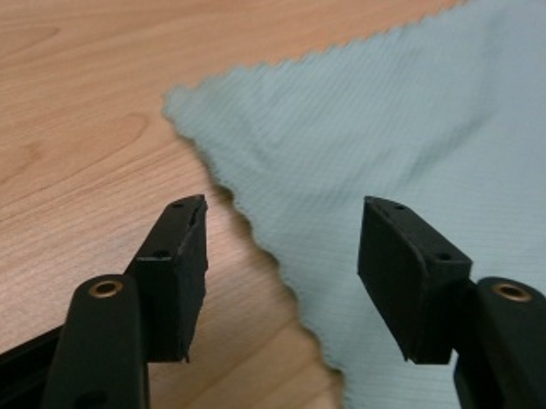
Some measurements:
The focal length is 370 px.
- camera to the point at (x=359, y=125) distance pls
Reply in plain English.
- Maybe 16.7 centimetres.
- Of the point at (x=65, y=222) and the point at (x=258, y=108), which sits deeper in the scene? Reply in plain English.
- The point at (x=258, y=108) is the more distant one.
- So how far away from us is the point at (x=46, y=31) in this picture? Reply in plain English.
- It's 16.0 centimetres away.
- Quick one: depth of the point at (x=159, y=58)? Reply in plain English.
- Looks like 16.5 centimetres.
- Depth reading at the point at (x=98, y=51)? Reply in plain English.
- 16.0 centimetres or so.
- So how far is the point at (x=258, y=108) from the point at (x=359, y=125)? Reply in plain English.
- ~4.5 centimetres
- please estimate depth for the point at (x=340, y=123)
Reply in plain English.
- Approximately 16.5 centimetres.
